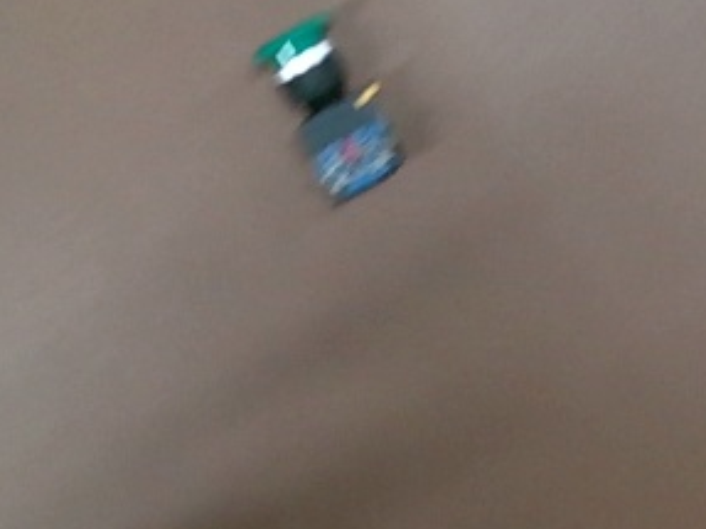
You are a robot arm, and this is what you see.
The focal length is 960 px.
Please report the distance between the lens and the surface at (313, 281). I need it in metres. 0.480
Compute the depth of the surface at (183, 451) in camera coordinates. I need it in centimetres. 51.4
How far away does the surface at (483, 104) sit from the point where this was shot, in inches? 17.5
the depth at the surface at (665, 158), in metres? 0.438
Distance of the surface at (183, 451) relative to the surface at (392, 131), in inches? 8.0
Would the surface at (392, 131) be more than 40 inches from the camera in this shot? nope
